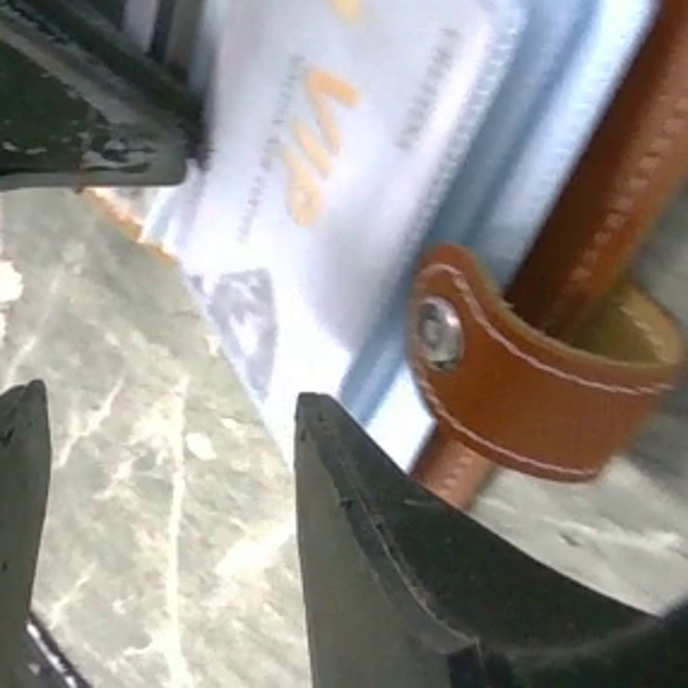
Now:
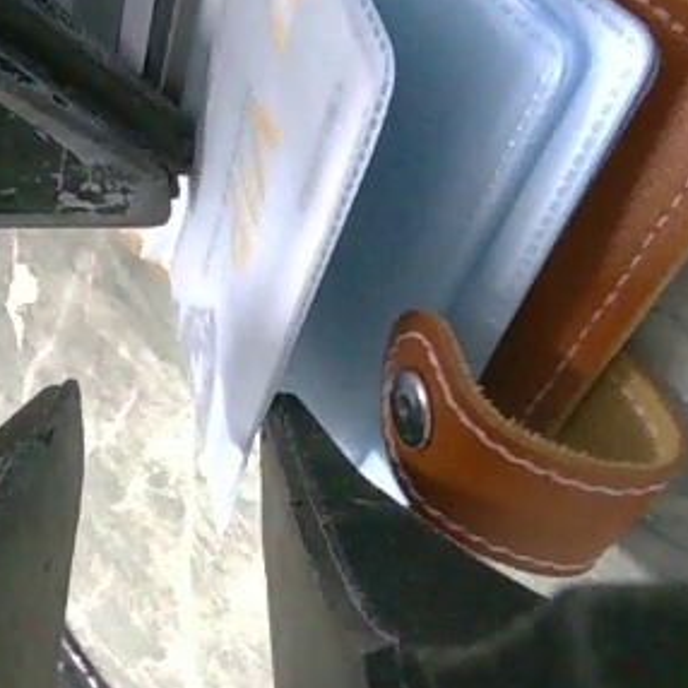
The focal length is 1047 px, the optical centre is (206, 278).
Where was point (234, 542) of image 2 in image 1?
[223, 515]
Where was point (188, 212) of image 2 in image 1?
[204, 184]
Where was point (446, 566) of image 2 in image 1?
on the gripper
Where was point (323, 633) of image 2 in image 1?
on the gripper
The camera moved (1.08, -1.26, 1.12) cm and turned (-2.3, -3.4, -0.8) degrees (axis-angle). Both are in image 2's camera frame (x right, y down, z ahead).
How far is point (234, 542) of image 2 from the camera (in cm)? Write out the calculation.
In image 1: (223, 515)
Lens distortion: small
Without the rotation = (223, 515) rotated by (2.3, 3.4, 0.8) degrees = (282, 472)
Disparity in y = 472 − 542 = -70 px
Pixels from centre = 472 − 278 = 194 px
Depth = (focal length × move down − pixels from centre × move ahead) ÷ disparity = (1047 × (-1.26) − 194 × 1.12) ÷ (-70) = (-1319.22 − 217.28) ÷ (-70) = -1536.5 ÷ (-70) = 21.9 cm
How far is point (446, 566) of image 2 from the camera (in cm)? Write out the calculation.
In image 1: it moves with the camera, so can't triangulate
Depth by eye ≈ 8.3 cm
